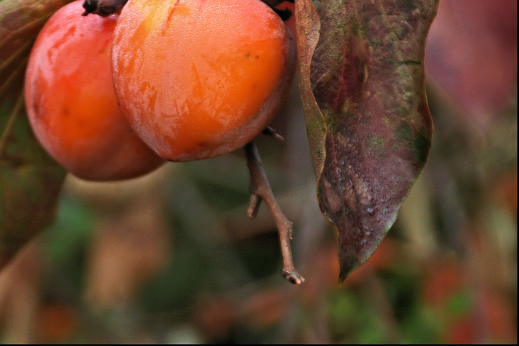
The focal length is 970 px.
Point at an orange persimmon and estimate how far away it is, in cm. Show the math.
Location: (199, 67)
Edges: (121, 13), (272, 116)
Size in pixels = √((272 - 121)² + (116 - 13)²) = 183 px
Actual size ≈ 5.8 cm
Depth = focal length × actual size / size in pixels = 970 × 5.8 / 183 = 30.7 cm
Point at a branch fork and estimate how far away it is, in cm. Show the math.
Location: (274, 207)
Edges: (246, 145), (297, 283)
Size in pixels = √((297 - 246)² + (283 - 145)²) = 147 px
Actual size ≈ 4.8 cm
Depth = focal length × actual size / size in pixels = 970 × 4.8 / 147 = 31.7 cm
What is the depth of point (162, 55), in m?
0.308
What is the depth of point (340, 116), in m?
0.305
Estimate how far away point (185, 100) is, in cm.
30.8
